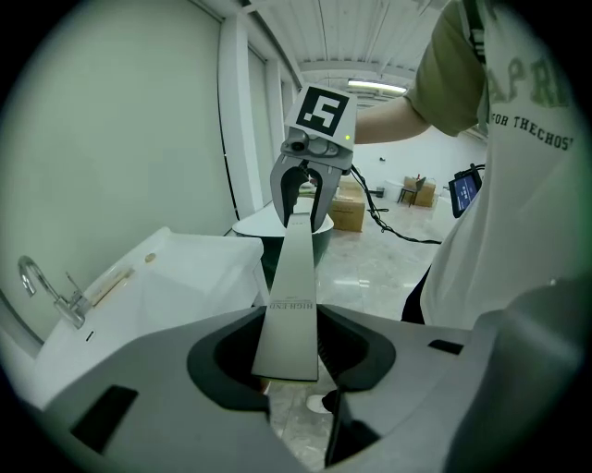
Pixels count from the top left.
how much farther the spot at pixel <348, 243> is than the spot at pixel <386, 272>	18.8 inches
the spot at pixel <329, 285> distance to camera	46.6 inches
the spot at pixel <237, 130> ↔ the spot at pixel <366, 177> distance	149.4 inches
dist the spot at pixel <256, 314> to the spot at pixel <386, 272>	60.4 inches
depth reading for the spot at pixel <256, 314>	3.6 inches
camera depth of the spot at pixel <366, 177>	140.1 inches
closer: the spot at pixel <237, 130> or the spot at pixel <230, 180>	the spot at pixel <237, 130>
